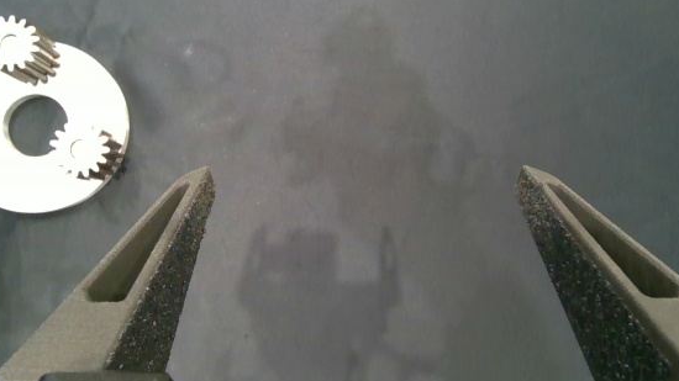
depth of the spot at pixel (87, 51)
Answer: 324 mm
How far off is the spot at pixel (198, 358) from whoever took this picture?
Answer: 311 mm
I want to know how far the spot at pixel (370, 118) is from the spot at pixel (574, 9).
Answer: 216 mm
Depth estimate for the spot at pixel (370, 118), please.
Answer: 342 mm
Judging from the image, how far is the spot at pixel (178, 101) from the spot at pixel (87, 51)?
Answer: 86 mm
Is the gap between the camera and the spot at pixel (270, 112) smaller than 700 mm? Answer yes or no.
Answer: yes
The spot at pixel (270, 112) and the spot at pixel (36, 4): distance?
Answer: 213 mm
